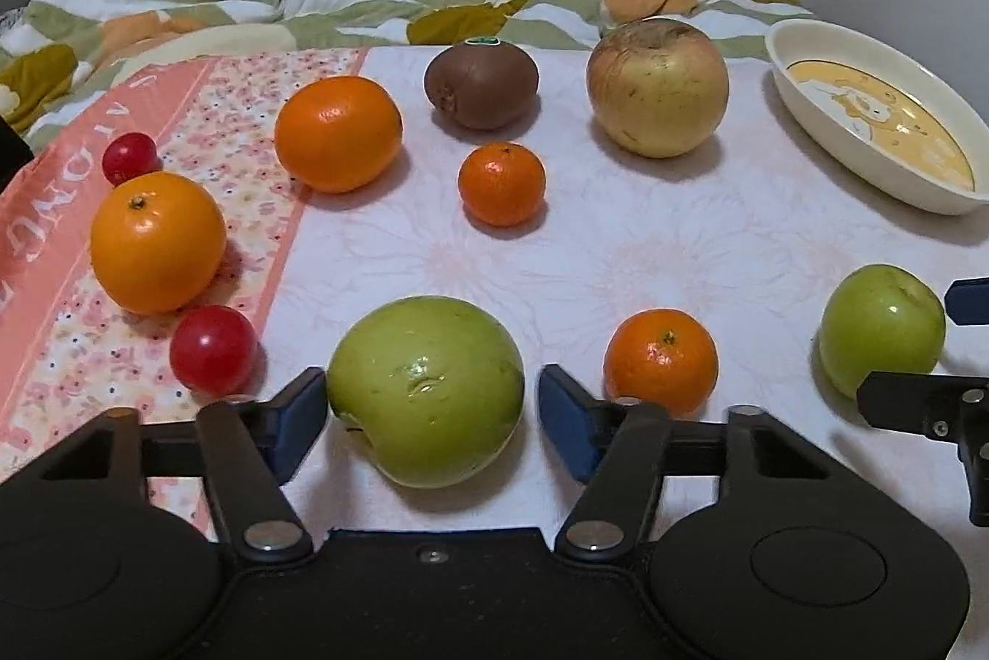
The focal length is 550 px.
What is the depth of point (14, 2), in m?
1.074
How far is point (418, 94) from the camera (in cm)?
30.6
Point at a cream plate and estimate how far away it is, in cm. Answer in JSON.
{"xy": [868, 102], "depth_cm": 28.9}
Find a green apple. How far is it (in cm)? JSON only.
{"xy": [429, 377], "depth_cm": 13.5}
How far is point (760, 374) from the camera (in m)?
0.175
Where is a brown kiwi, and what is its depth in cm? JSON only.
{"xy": [482, 83], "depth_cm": 25.6}
